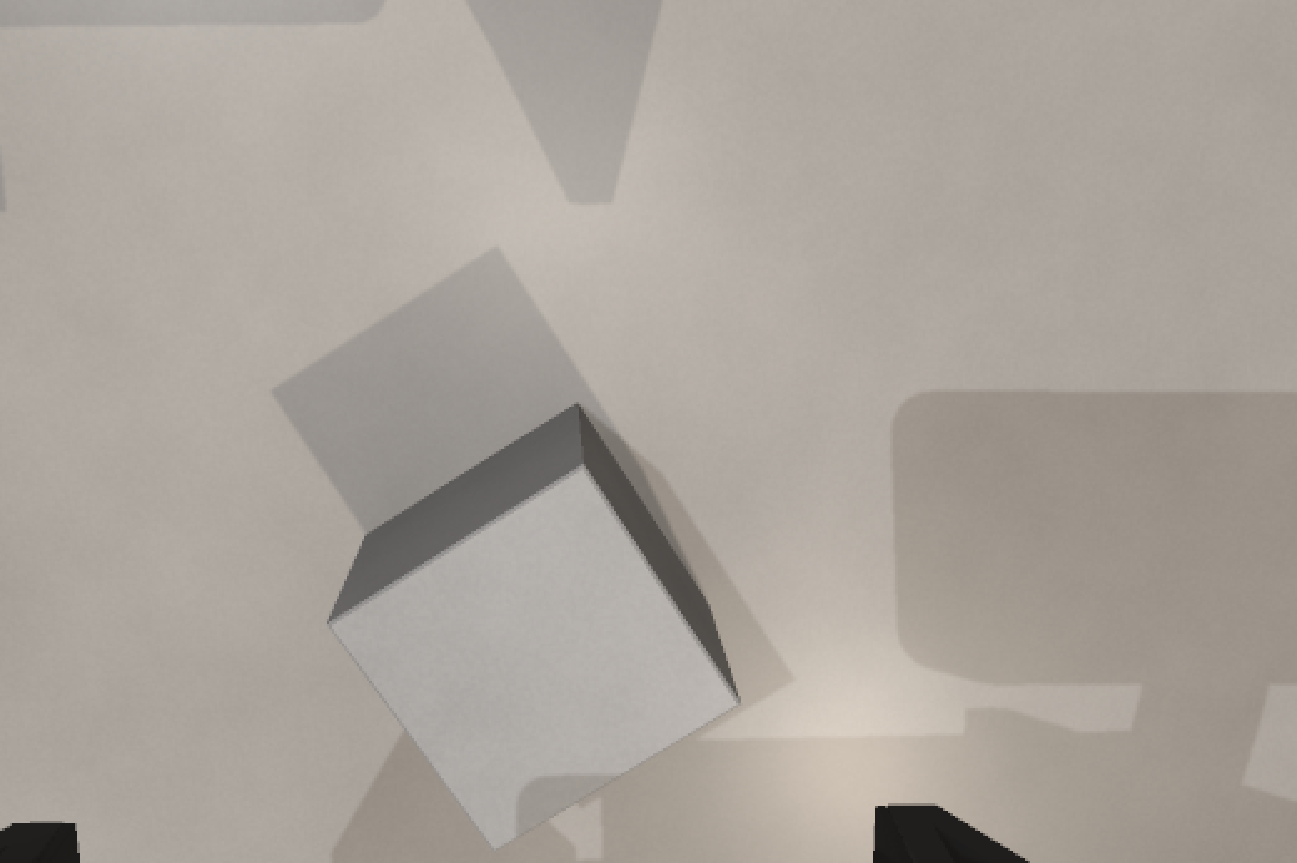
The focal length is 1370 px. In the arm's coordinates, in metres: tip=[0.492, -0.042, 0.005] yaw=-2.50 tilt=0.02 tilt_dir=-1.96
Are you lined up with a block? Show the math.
Block: pixel (535, 629)
Going straight down, the gripper lands at: (501, 641)
Offset right in the picture ≈ 0.005 m
Offset up in the picture ≈ 0.002 m
Picture right, in the arm's axes = (cos(yaw), sin(yaw)) = (cos(-2.50), sin(-2.50)) = (-0.801, -0.598)
Picture up, in the arm's axes = (-sin(yaw), cos(yaw)) = (0.598, -0.801)
Move = offset right × picture right + offset up × picture up = 0.005 × (-0.801, -0.598) + 0.002 × (0.598, -0.801) = (-0.003, -0.005) m
Goal = tip + move = (0.492, -0.042) + (-0.003, -0.005) = (0.489, -0.047) m
Length of the move = √((-0.003)² + (-0.005)²) = 0.006 m
Lined up (within 0.02 m)? 0.006 < 0.02, so yes
